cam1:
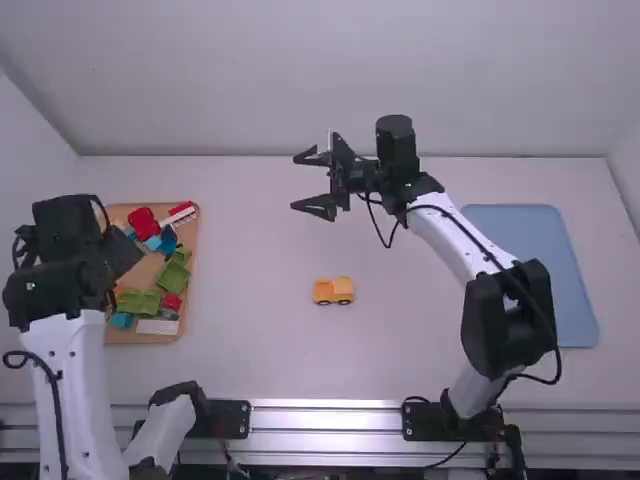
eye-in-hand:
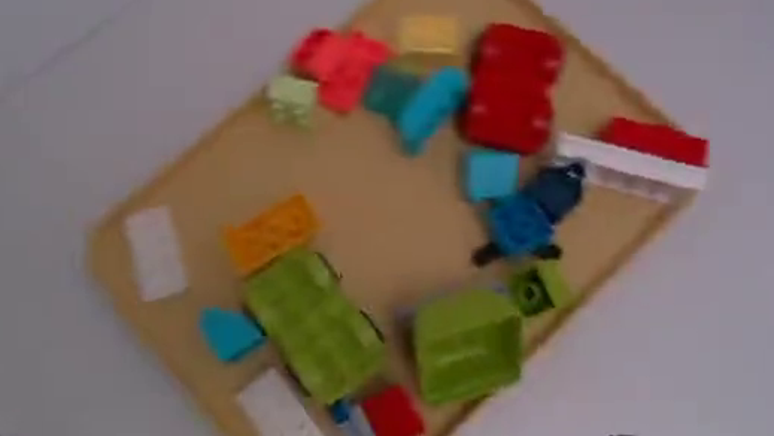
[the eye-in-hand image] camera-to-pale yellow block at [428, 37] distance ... 43.0 cm
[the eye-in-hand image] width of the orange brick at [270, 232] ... 3.2 cm
